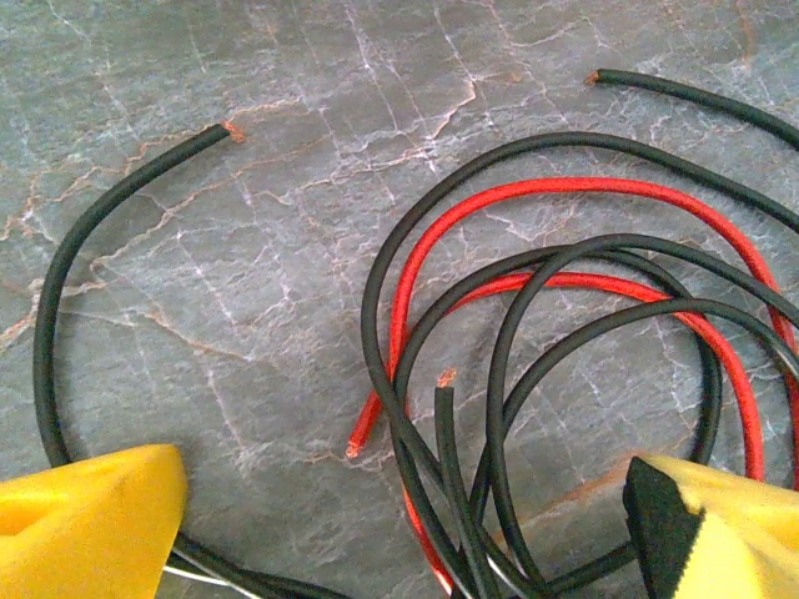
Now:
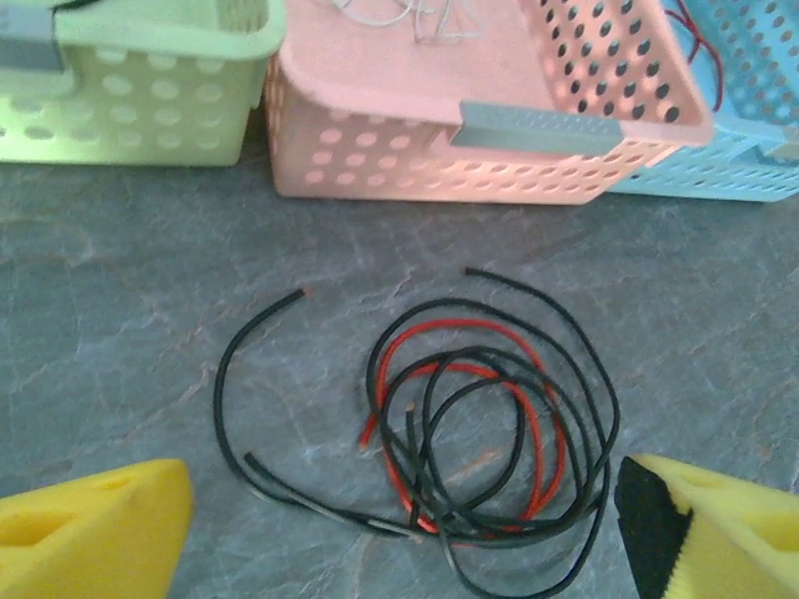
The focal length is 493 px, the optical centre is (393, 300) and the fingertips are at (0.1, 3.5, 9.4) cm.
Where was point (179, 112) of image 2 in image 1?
out of view
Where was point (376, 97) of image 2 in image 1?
out of view
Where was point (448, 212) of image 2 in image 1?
out of view
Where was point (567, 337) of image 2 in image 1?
out of view
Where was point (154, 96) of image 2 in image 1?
out of view
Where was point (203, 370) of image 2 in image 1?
[33, 295]
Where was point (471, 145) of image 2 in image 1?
out of view
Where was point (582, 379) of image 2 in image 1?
out of view
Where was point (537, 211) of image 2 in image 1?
out of view
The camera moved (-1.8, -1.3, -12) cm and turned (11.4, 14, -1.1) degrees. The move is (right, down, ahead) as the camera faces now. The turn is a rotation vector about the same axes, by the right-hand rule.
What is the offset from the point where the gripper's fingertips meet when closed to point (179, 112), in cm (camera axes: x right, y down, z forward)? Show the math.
In image 1: out of view, so can't triangulate
Depth by eye ~ 18.3 cm
Right of the camera = (x - centre x) * depth / focal length = (179 - 393) * 18.3 / 493 = -7.9 cm
Down from the camera = (y - centre y) * depth / focal length = (112 - 300) * 18.3 / 493 = -7.0 cm
From the fingertips = (right, down, depth) - fingertips = (-7.9, -7.0, 18.3) - (0.1, 3.5, 9.4) = (-8.0, -10.5, 8.9) cm
Is that point where the fingertips would close? no
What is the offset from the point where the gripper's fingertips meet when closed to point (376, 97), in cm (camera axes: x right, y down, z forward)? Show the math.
In image 1: out of view, so can't triangulate
Depth by eye ~ 16.8 cm
Right of the camera = (x - centre x) * depth / focal length = (376 - 393) * 16.8 / 493 = -0.6 cm
Down from the camera = (y - centre y) * depth / focal length = (97 - 300) * 16.8 / 493 = -6.9 cm
From the fingertips = (right, down, depth) - fingertips = (-0.6, -6.9, 16.8) - (0.1, 3.5, 9.4) = (-0.7, -10.4, 7.4) cm
Is that point where the fingertips would close? no
